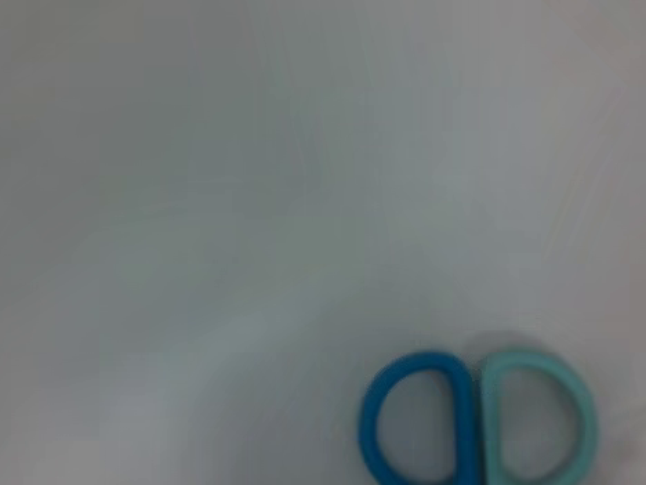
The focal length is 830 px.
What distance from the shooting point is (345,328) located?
199mm

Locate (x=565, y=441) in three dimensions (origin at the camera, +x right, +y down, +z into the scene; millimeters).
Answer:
(55, 45, 194)

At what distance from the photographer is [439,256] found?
0.657 feet

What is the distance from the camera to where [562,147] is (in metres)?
0.203

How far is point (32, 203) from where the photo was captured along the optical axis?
8.08 inches

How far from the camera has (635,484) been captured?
0.192 metres

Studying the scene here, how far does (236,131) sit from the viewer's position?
0.206m

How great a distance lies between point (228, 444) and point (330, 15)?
107 mm

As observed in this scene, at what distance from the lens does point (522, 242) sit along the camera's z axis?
0.656 feet

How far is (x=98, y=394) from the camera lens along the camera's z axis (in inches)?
7.82

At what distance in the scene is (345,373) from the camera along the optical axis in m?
0.197

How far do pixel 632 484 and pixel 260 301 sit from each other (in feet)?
0.307

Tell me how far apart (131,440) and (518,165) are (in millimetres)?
113

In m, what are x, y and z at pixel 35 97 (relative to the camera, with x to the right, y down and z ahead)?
(-0.073, -0.037, 0.209)

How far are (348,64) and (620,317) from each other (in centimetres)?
8.8

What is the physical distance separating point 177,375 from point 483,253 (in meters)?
0.078

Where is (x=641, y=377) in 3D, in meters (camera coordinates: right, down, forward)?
(0.072, 0.031, 0.195)

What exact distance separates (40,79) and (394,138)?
9.0 cm
